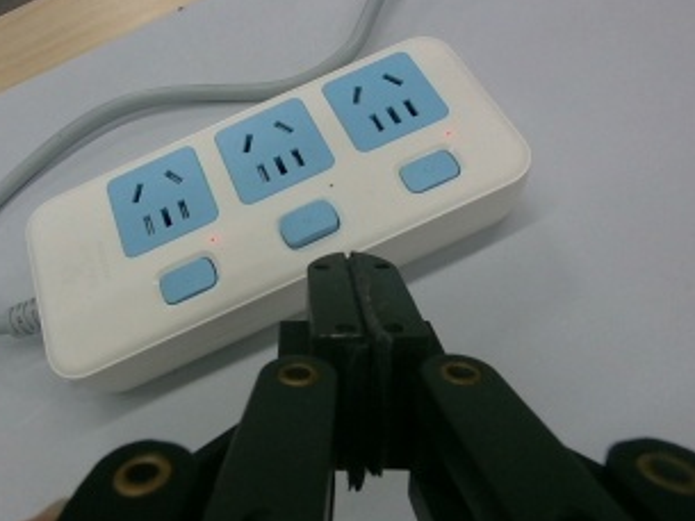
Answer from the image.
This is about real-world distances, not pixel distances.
How far is point (529, 60) located from point (525, 267)?
Approx. 0.095 meters.
Point (249, 128) and point (529, 60): which of them is farther from the lens?
Point (529, 60).
Tell me how far into the scene point (301, 271) sits, measured from the camera.
Approx. 0.151 meters.
Which one is deeper in the image, point (135, 285) or point (525, 267)?
Point (525, 267).
Along the viewing direction, how far away is point (333, 210)?
Approx. 0.155 meters.
Where along the depth axis is point (668, 199), counting from the camera?
Approx. 0.183 meters.
